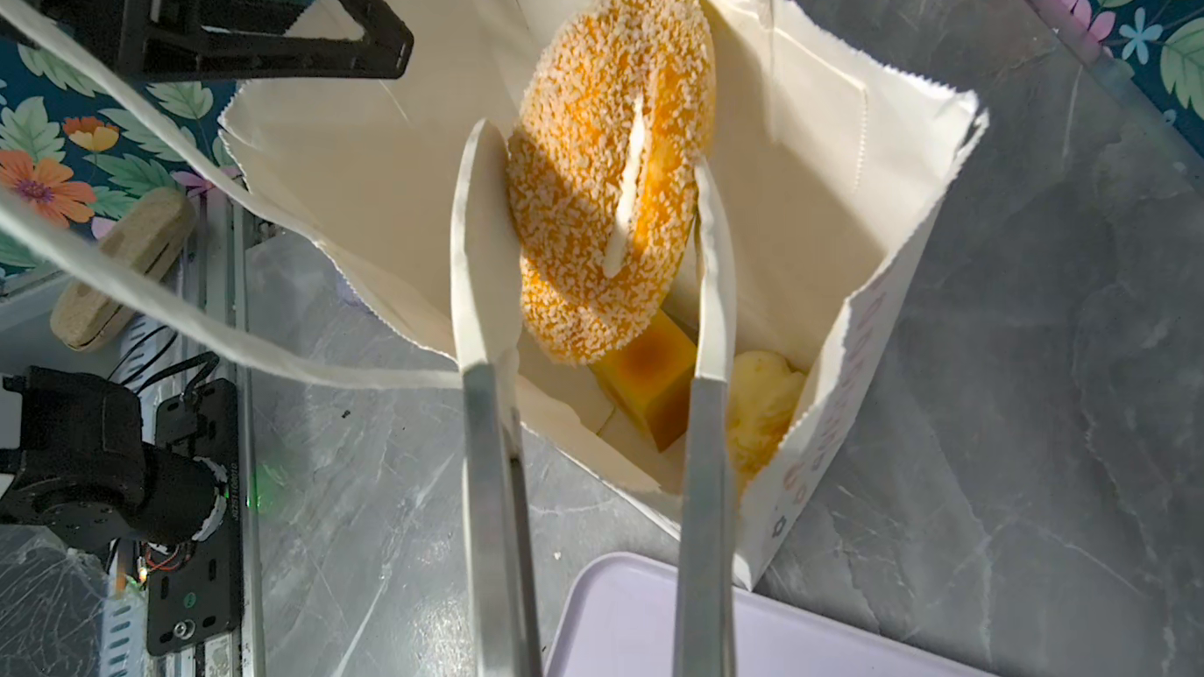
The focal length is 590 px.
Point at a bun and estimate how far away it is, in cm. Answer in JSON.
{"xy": [585, 172], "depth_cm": 15.6}
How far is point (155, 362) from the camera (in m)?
0.53
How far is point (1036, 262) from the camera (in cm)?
39.7
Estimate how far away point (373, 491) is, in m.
0.44
